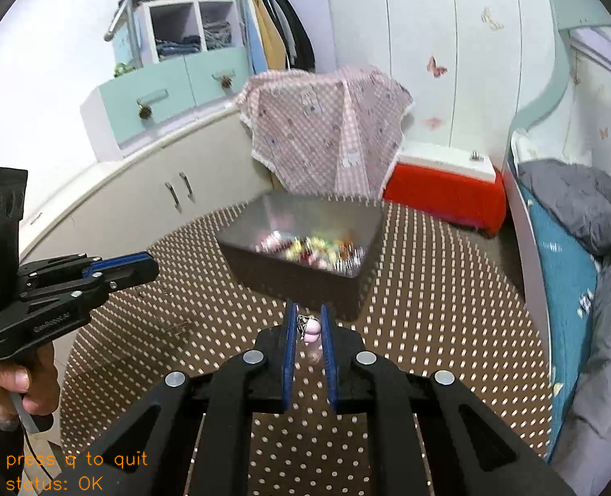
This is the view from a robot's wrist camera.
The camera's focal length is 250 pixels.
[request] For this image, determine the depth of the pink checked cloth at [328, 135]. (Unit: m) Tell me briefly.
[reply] 0.904 m, roughly.
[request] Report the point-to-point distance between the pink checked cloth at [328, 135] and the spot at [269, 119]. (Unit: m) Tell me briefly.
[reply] About 0.295 m, straight-line.
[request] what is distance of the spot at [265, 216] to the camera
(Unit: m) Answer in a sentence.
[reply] It's 0.300 m away.
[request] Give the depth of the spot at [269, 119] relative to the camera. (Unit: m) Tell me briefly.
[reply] 1.004 m.
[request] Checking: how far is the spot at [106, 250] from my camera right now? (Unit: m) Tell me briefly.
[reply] About 0.619 m.
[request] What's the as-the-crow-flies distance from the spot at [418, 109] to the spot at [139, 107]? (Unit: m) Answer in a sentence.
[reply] The distance is about 1.451 m.
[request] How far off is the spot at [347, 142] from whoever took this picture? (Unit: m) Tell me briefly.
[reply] 0.850 m or so.
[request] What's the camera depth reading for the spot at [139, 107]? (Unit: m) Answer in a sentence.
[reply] It's roughly 0.651 m from the lens.
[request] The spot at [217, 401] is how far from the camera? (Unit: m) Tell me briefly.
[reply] Approximately 0.059 m.
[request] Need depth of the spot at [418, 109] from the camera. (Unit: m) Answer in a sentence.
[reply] I'd estimate 1.273 m.
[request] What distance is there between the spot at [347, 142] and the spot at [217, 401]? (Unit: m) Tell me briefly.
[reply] Just about 0.913 m.
